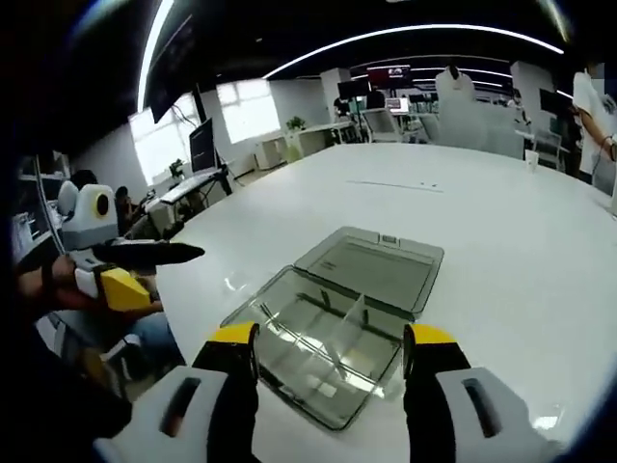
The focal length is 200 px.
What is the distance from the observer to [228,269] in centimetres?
34.7

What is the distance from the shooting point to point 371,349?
18.1 cm

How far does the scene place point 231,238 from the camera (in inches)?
17.59

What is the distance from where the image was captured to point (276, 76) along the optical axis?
14.272 feet

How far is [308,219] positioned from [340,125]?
381.5 centimetres

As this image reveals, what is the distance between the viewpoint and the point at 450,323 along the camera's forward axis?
17.7cm

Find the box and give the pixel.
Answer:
[323,352]

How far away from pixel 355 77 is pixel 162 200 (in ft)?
20.886

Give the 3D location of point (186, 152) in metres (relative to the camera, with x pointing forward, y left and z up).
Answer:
(3.382, 2.997, 1.785)

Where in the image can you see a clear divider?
(353, 319)

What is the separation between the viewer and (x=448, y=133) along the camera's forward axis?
2.756 ft

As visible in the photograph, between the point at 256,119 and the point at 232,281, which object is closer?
the point at 232,281

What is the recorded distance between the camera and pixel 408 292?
0.680ft

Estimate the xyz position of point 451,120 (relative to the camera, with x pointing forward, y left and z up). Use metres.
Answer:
(0.793, -0.667, 0.608)

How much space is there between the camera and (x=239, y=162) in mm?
4532

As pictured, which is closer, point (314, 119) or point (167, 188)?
point (167, 188)

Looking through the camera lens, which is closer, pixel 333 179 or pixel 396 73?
pixel 333 179

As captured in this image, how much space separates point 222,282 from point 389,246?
0.284 metres

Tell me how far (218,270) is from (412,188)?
1.579 feet
